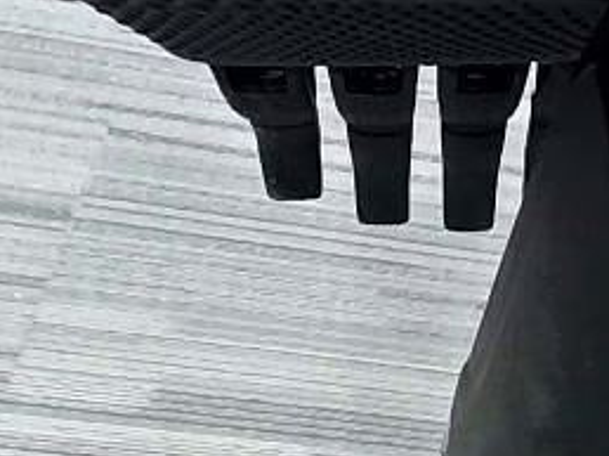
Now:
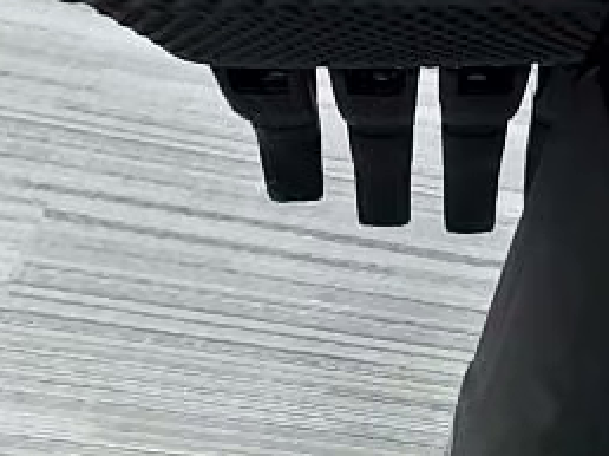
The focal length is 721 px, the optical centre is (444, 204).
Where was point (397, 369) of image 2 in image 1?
[443, 272]
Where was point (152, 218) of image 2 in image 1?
[208, 134]
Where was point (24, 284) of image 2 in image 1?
[96, 197]
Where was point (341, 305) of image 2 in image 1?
hidden
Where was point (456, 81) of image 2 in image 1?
on the gripper
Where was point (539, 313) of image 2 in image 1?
on the gripper
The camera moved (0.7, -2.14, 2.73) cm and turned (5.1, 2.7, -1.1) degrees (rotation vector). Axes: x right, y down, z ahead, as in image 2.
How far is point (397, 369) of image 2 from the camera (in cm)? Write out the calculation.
Match in image 1: (443, 272)
Lens distortion: small
With the camera's turn undone = (443, 272) rotated by (-5.1, -2.7, 1.1) degrees = (407, 337)
Shift in y = 337 - 369 = -32 px
Pixels from centre = 337 - 204 = 133 px
Depth = (focal length · move down - pixels from centre · move ahead) / shift = (721 · (-2.14) - 133 · 2.73) / (-32) = (-1542.94 - 363.09) / (-32) = -1906.03 / (-32) = 59.6 cm
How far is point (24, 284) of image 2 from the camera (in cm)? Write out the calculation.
Match in image 1: (96, 197)
Lens distortion: small
With the camera's turn undone = (96, 197) rotated by (-5.1, -2.7, 1.1) degrees = (52, 255)
Shift in y = 255 - 284 = -29 px
Pixels from centre = 255 - 204 = 51 px
Depth = (focal length · move down - pixels from centre · move ahead) / shift = (721 · (-2.14) - 51 · 2.73) / (-29) = (-1542.94 - 139.23) / (-29) = -1682.17 / (-29) = 58.0 cm
